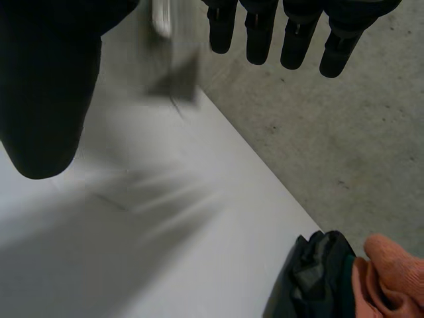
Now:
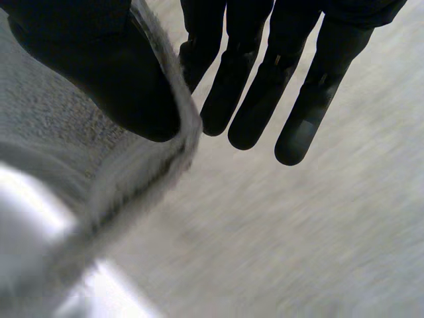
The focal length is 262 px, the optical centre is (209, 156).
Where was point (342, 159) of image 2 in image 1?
out of view
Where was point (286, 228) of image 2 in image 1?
out of view
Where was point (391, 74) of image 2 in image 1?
out of view
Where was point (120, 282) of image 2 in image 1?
[290, 197]
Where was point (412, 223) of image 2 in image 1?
out of view
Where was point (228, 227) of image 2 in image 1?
[397, 158]
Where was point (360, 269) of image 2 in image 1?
out of view
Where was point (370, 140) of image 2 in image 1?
out of view
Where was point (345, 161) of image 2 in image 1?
out of view
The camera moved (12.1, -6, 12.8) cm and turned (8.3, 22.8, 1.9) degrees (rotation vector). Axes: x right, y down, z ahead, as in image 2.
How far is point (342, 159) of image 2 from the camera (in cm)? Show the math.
In image 1: out of view, so can't triangulate
Depth: about 53.5 cm
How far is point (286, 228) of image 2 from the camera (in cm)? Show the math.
In image 1: out of view, so can't triangulate
Depth: about 53.3 cm
